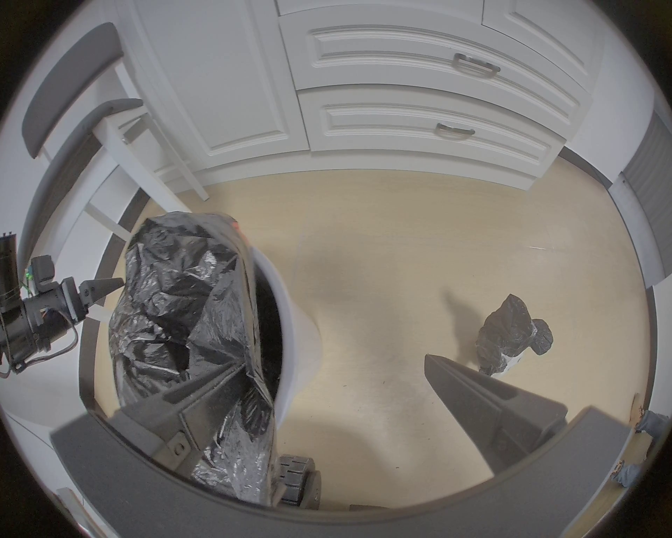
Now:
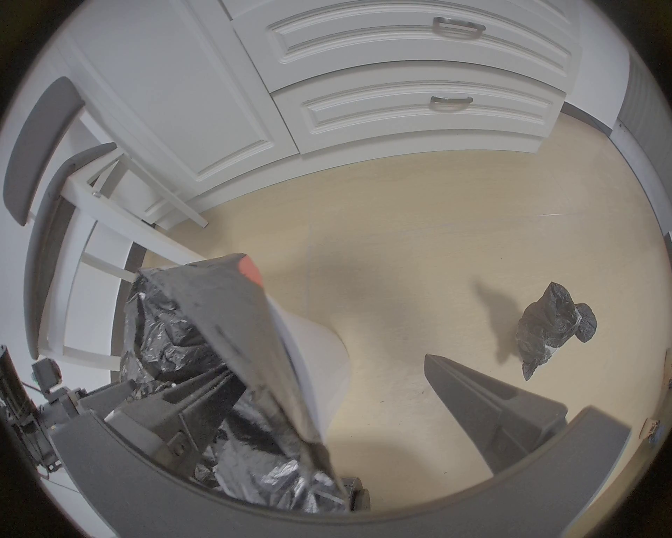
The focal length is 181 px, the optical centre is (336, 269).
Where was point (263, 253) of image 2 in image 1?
[257, 234]
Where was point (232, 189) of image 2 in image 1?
[239, 170]
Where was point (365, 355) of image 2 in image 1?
[336, 340]
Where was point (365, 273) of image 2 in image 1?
[348, 267]
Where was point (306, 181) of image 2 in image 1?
[310, 177]
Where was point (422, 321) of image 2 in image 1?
[392, 317]
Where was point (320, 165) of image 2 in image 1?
[326, 165]
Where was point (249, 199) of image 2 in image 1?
[253, 182]
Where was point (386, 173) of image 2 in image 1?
[384, 184]
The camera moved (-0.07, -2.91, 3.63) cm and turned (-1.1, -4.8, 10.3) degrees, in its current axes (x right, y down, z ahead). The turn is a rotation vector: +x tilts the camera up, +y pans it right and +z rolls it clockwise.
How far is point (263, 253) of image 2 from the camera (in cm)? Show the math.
Same point in image 1: (257, 234)
Lens distortion: small
Without the rotation = (257, 234) rotated by (1.1, 4.8, -10.3) degrees = (269, 245)
Shift in y = 245 − 253 = -8 px, too small to triangulate
Depth by eye ≈ 45.6 cm
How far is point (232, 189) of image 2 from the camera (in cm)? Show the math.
Same point in image 1: (239, 170)
Lens distortion: too large to triangulate
Depth by eye ≈ 53.8 cm
